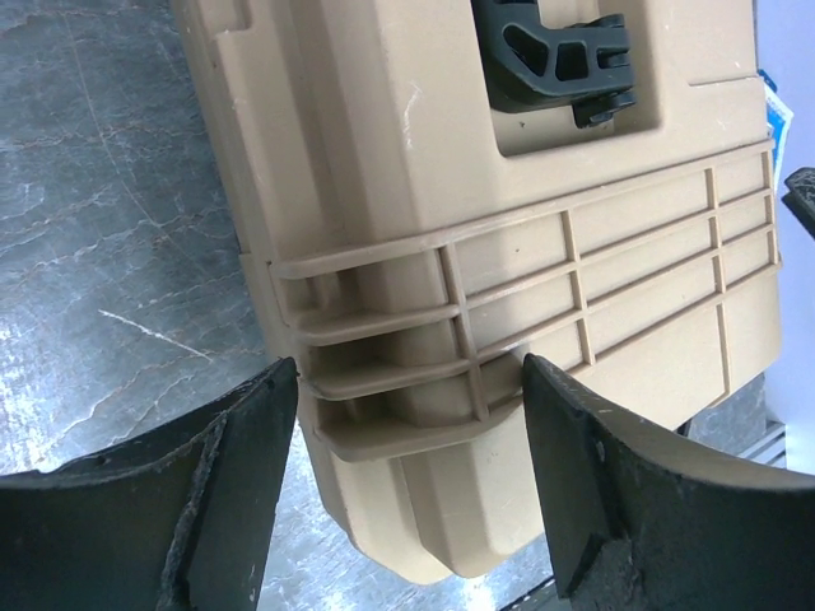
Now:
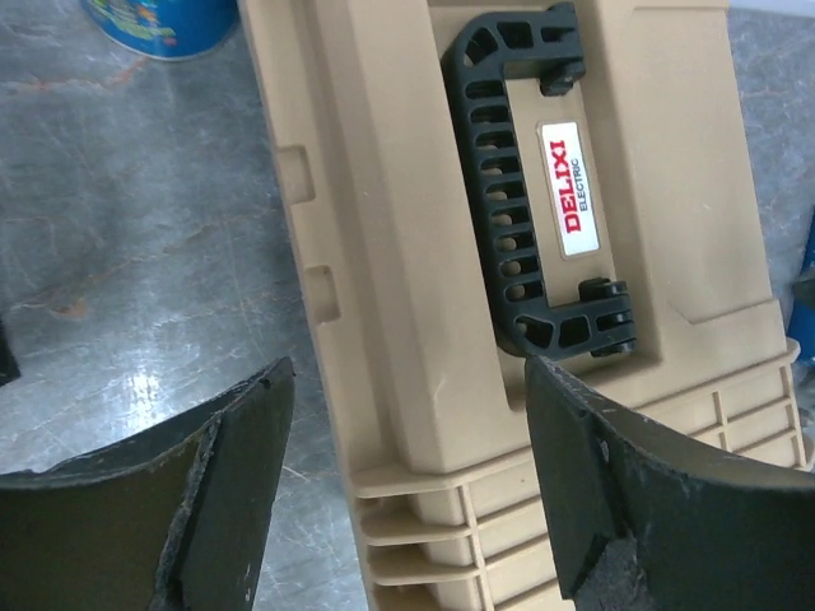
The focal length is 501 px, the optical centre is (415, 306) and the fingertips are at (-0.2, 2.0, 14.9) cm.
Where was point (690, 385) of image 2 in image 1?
[687, 157]
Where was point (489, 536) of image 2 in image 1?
[482, 319]
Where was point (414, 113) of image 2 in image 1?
out of view
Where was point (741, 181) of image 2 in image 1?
out of view
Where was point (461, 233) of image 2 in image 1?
out of view
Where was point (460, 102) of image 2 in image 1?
out of view
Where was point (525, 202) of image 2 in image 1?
out of view
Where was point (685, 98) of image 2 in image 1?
out of view
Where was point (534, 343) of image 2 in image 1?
[525, 63]
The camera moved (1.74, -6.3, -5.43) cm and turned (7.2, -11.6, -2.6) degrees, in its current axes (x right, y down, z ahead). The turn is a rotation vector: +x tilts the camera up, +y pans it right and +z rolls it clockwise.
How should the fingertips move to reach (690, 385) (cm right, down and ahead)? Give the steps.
In image 1: (687, 157)
Lens distortion: small
Without the rotation = (687, 157) rotated by (-7.2, 11.6, 2.6) degrees = (832, 223)
Parallax in y = 223 - 385 = -162 px
Pixels from centre = 223 - 306 = -83 px
Depth = (focal length · move down - pixels from centre · move ahead) / parallax = (501 · (-6.3) - (-83) · (-5.43)) / (-162) = (-3156.3 - 450.69) / (-162) = -3606.99 / (-162) = 22.3 cm
Right of the camera ≈ 12.4 cm
Down from the camera ≈ 3.5 cm
Offset = (right, down, depth) - fingertips = (12.4, 3.5, 22.3) - (-0.2, 2.0, 14.9) = (12.6, 1.5, 7.4) cm
Would closing now pinch that exact spot? no
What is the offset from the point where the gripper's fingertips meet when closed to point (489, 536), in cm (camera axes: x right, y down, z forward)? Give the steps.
In image 1: (482, 319)
Lens distortion: small
Without the rotation = (482, 319) rotated by (-7.2, 11.6, 2.6) degrees = (589, 391)
Parallax in y = 391 - 536 = -145 px
Pixels from centre = 391 - 306 = 85 px
Depth = (focal length · move down - pixels from centre · move ahead) / parallax = (501 · (-6.3) - 85 · (-5.43)) / (-145) = (-3156.3 - (-461.55)) / (-145) = -2694.75 / (-145) = 18.6 cm
Right of the camera = (x - centre x) · depth / focal length = (489 - 415) · 18.6 / 501 = 2.7 cm
Down from the camera = (y - centre y) · depth / focal length = (536 - 306) · 18.6 / 501 = 8.5 cm
Offset = (right, down, depth) - fingertips = (2.7, 8.5, 18.6) - (-0.2, 2.0, 14.9) = (2.9, 6.5, 3.7) cm
Would closing now pinch that exact spot? no
